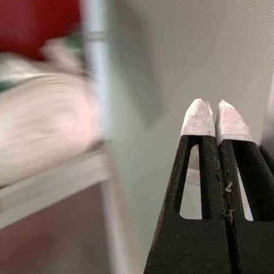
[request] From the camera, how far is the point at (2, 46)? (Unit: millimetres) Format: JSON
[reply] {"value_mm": 723}
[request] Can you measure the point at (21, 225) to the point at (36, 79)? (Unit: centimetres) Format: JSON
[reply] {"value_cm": 29.7}
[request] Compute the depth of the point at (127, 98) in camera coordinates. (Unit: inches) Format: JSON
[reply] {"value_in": 26.2}
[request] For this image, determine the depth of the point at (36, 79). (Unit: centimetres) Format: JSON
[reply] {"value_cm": 67.6}
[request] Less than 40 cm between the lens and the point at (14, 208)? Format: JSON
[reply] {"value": false}
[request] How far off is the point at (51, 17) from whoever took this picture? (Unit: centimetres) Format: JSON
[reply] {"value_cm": 74.8}
